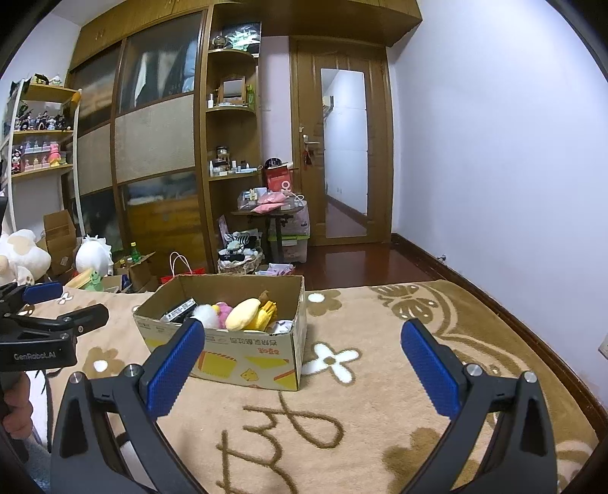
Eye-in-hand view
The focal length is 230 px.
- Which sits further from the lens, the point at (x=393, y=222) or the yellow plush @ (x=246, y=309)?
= point at (x=393, y=222)
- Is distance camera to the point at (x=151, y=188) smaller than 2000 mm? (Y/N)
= Y
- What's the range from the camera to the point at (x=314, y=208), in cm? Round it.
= 200
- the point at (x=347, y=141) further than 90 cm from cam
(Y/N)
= Y
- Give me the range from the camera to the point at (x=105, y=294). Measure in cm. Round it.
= 51
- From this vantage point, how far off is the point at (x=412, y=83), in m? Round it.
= 1.40
